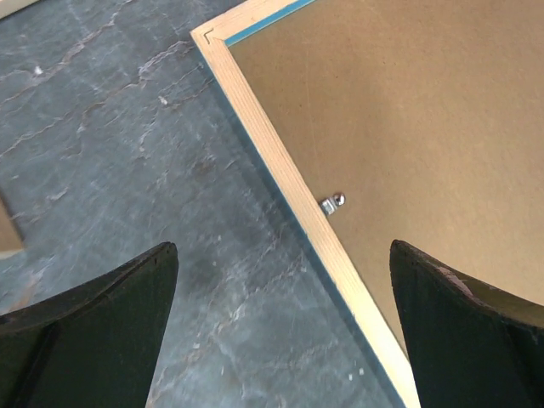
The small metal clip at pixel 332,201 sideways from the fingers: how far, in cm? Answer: right by 2.9
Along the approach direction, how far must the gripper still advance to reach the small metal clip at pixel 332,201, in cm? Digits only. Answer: 6.0
